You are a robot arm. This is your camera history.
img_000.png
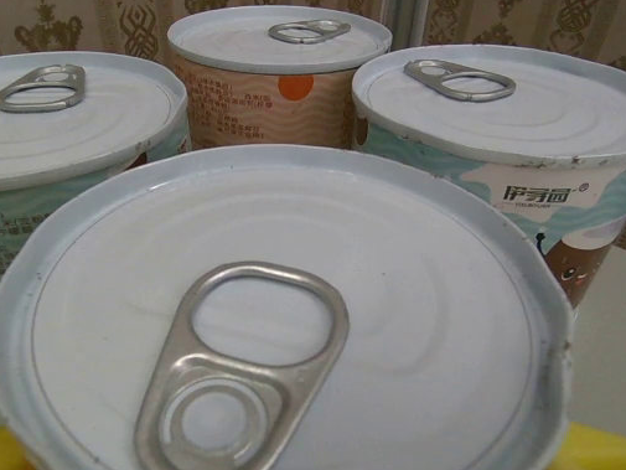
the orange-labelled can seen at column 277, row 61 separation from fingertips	10.4 centimetres.
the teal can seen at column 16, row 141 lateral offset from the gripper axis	5.4 centimetres to the left.
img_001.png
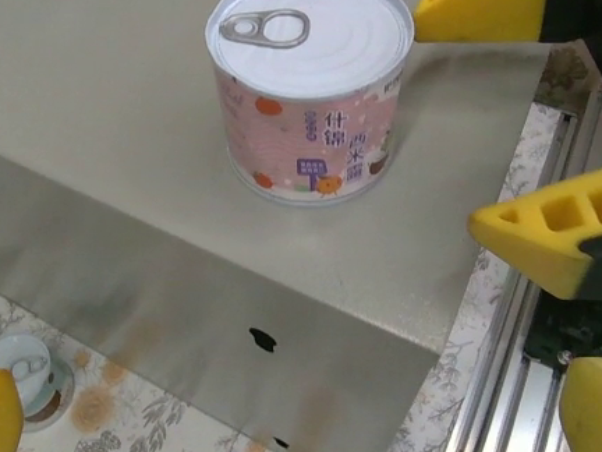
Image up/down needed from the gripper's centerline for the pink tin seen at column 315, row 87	Up.
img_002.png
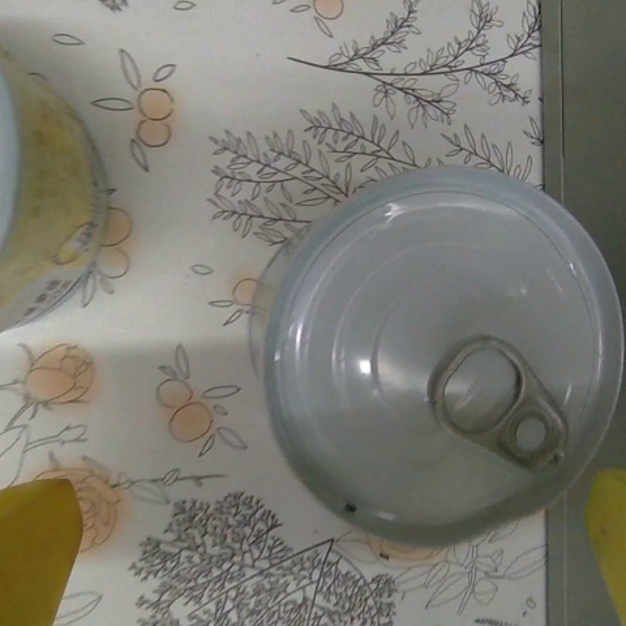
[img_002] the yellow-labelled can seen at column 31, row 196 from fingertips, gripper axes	5.4 centimetres to the left, 5.1 centimetres up, 2.1 centimetres forward.
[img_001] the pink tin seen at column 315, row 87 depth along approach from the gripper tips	10.8 centimetres.
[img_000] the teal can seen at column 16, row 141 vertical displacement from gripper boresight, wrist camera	4.9 centimetres up.
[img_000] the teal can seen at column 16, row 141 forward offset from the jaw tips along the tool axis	3.0 centimetres.
